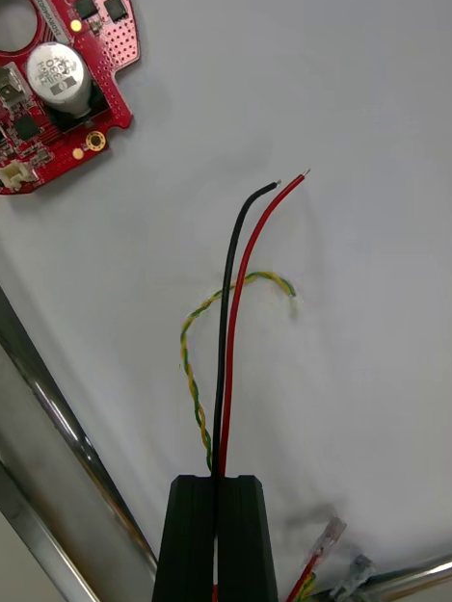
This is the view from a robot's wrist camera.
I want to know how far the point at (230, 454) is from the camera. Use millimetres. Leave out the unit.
150

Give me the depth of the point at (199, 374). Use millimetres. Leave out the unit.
143

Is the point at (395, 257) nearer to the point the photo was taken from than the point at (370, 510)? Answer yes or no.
Yes

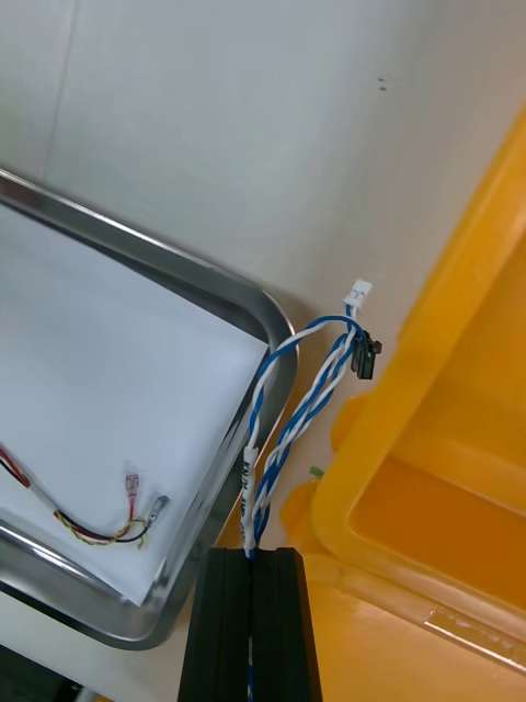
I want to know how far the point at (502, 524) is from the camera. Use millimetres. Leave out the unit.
215

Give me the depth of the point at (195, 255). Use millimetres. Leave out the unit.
218

